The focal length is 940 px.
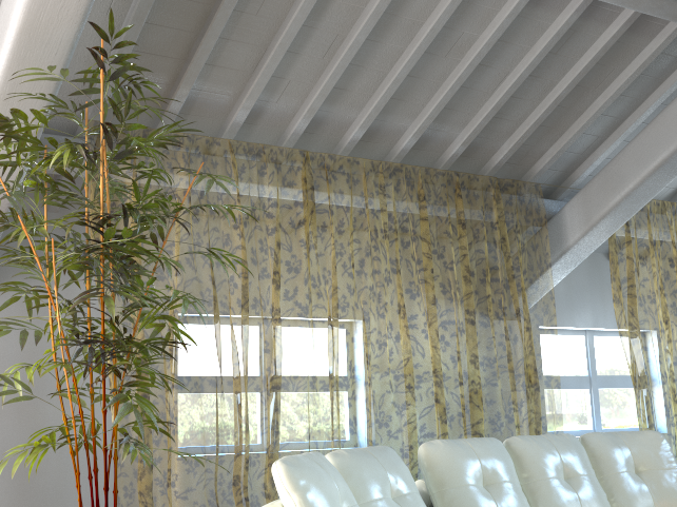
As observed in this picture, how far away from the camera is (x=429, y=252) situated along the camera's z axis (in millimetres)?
15762

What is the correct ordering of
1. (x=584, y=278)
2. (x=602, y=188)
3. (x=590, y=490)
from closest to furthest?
(x=590, y=490) < (x=602, y=188) < (x=584, y=278)

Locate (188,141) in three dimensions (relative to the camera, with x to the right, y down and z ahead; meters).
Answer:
(-1.77, -1.32, 10.90)

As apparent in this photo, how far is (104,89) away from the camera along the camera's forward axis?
3847mm

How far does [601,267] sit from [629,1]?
11.7 ft

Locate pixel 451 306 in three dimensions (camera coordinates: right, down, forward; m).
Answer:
(1.38, 0.64, 11.51)

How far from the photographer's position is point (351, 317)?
10615 mm

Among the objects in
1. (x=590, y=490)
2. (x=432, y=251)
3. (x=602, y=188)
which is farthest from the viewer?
(x=432, y=251)

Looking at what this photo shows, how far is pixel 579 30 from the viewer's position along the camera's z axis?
5927mm

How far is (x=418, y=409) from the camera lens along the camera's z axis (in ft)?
36.0

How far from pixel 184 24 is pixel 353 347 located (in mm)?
6272

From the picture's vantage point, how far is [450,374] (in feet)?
36.9

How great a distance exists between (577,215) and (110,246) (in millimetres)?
4366

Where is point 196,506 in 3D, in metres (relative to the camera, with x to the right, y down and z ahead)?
(-1.50, 2.67, 9.93)

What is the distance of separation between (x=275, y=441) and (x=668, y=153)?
8.33 meters

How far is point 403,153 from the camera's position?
20.9 feet

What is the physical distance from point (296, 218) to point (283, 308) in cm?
106

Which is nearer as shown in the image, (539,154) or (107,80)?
(107,80)

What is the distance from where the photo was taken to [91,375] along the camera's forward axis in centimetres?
385

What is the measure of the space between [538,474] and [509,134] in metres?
3.20

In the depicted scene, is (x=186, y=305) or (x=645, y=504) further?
(x=645, y=504)

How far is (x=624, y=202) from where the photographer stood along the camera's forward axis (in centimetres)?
673

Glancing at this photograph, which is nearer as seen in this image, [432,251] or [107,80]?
[107,80]
